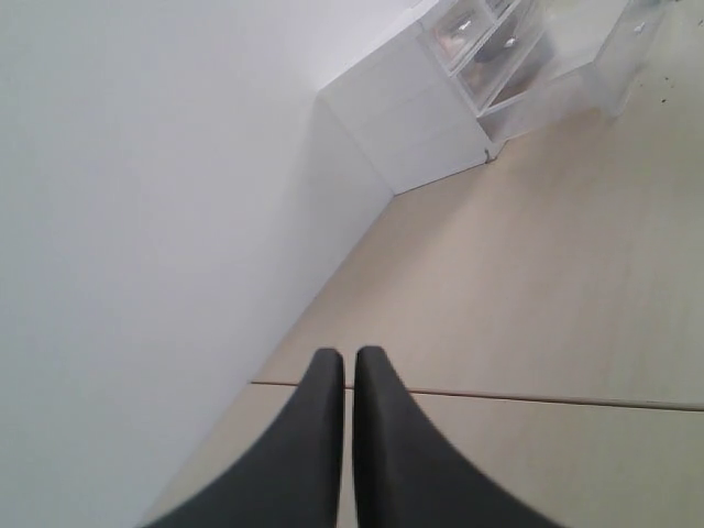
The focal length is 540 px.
Input: How far away from the viewer does the point at (491, 28) sit? Report lengths in cm.
Output: 66.2 centimeters
Input: How far away does the point at (276, 460) sit from the point where this was shot? Report lengths in cm.
Output: 7.5 centimeters
Input: 80 centimeters — is the point at (492, 455) closer than that to the camera? True or false?
Output: True
Input: Looking at this photo, is the point at (411, 425) or the white cabinet at pixel (413, 116) farther from where the picture was taken?
Output: The white cabinet at pixel (413, 116)
Input: Where along the depth axis is the point at (110, 292), counting from the camera? Report lengths in cm.
Output: 57.4 centimeters
